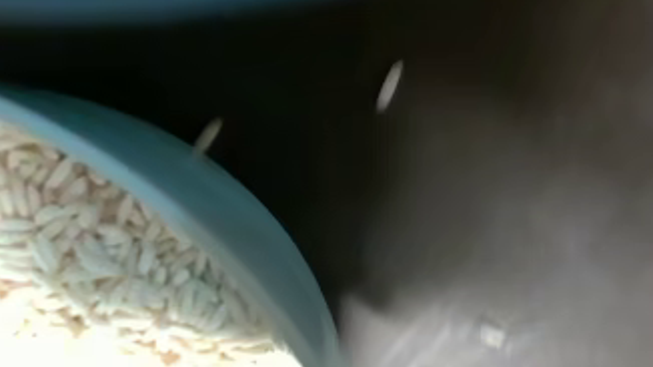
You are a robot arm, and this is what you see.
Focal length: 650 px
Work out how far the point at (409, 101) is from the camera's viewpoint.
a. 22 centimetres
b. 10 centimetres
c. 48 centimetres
b.
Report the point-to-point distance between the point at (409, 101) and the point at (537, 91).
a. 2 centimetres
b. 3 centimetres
a.
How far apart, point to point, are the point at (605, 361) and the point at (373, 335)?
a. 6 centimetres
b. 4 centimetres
b.
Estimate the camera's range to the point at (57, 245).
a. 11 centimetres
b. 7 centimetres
a.
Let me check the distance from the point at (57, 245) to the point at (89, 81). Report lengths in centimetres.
3 centimetres
